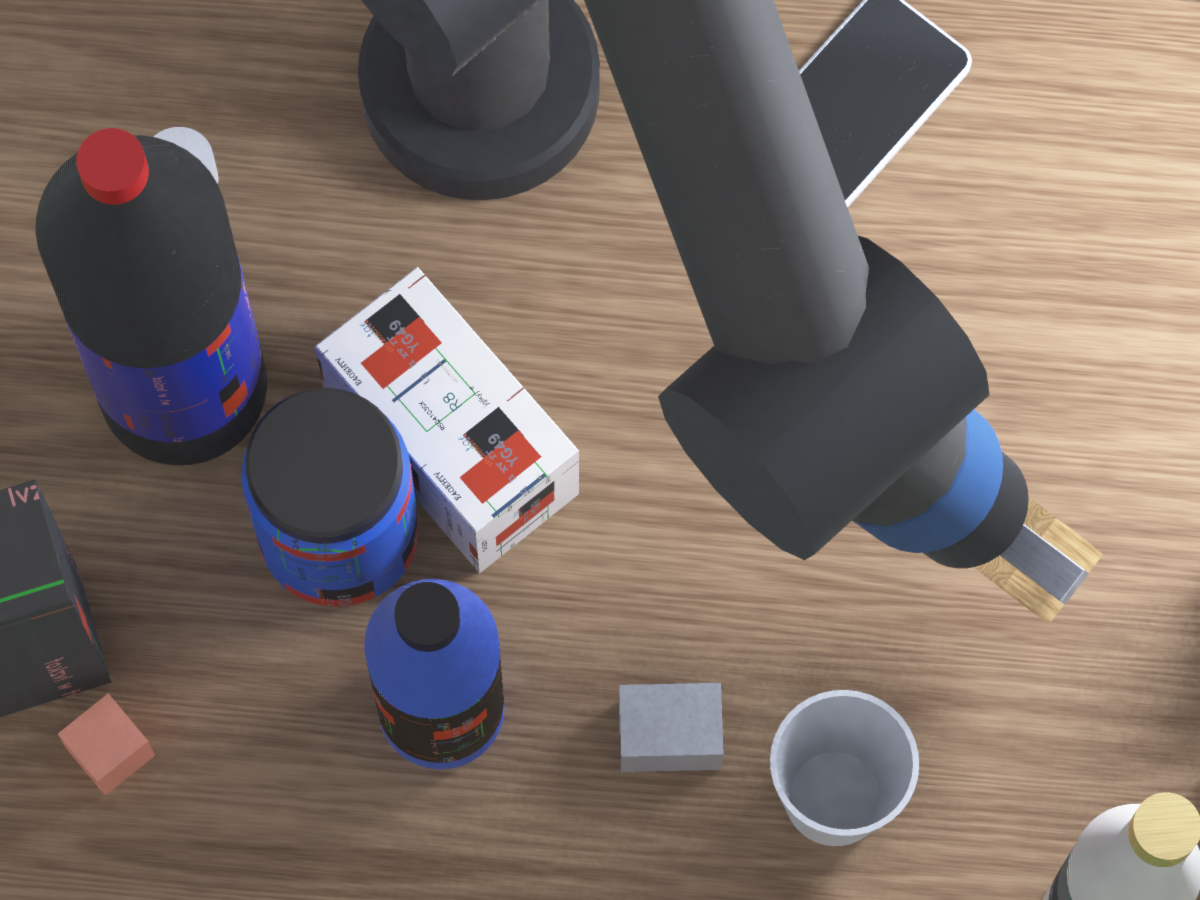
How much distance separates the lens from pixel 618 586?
192.5 centimetres

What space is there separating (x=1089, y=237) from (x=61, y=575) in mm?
581

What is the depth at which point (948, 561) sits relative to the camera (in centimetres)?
173.7

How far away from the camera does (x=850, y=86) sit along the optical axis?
2.000 meters

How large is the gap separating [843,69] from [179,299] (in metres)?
0.446

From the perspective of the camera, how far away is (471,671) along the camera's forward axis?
5.798ft

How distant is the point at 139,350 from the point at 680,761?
1.125ft

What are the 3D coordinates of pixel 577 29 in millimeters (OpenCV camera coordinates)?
(-12, -221, 1980)

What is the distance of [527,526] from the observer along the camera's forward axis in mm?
1918

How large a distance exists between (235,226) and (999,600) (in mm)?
445

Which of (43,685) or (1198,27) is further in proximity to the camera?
(1198,27)

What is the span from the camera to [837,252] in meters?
1.572

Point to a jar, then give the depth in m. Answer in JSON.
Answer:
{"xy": [331, 497], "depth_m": 1.811}

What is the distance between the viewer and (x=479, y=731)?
1850 millimetres

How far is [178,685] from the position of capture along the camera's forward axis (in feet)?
6.261

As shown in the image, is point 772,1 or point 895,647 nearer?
point 772,1

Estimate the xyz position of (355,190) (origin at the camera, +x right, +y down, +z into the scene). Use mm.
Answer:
(-129, -137, 1990)

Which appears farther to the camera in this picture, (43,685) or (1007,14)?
(1007,14)
